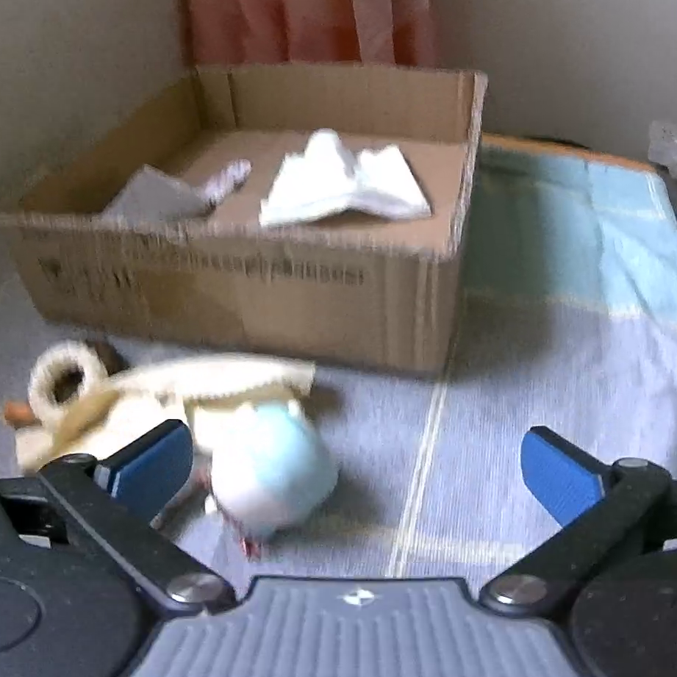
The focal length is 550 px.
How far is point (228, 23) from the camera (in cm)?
69.6
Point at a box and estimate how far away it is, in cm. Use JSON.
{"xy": [354, 287], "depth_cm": 23.4}
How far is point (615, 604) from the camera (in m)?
0.050
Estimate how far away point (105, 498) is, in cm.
7.8
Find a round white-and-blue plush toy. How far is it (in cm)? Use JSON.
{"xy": [273, 470], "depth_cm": 19.0}
